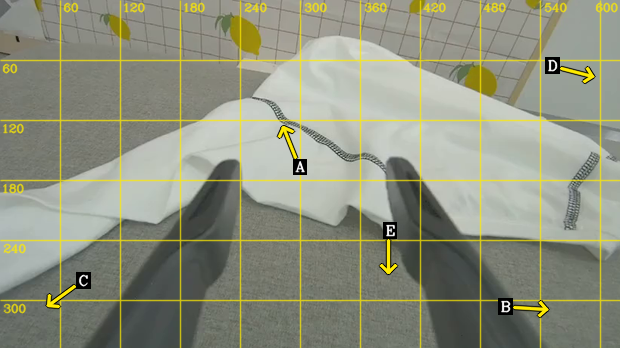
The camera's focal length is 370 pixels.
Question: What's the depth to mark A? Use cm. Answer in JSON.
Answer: {"value_cm": 32.6}

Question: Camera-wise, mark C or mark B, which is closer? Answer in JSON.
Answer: {"value": "mark C"}

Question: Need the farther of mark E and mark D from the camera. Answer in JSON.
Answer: {"value": "mark D"}

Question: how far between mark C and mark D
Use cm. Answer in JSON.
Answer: {"value_cm": 127.6}

